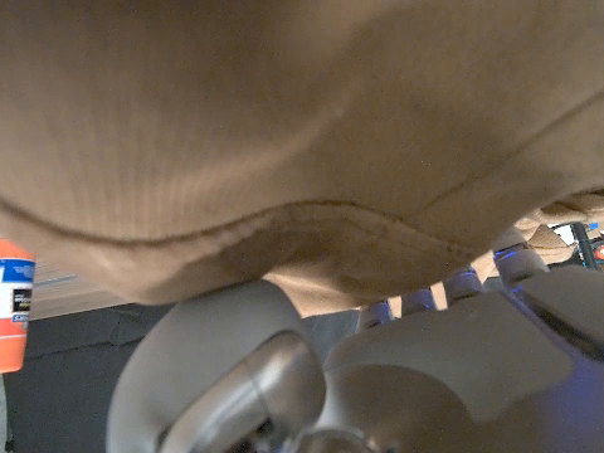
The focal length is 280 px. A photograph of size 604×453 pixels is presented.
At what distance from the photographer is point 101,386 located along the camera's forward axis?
0.803 m

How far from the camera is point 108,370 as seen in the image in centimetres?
80.3

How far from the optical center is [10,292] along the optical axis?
319 mm

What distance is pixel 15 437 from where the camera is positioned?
2.776 feet

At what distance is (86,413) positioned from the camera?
0.805 meters

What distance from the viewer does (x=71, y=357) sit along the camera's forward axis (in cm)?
83.2

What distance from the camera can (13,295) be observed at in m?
0.319

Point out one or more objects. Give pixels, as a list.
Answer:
- glue stick (5,308)
- jacket (317,126)

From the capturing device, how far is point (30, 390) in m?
0.851
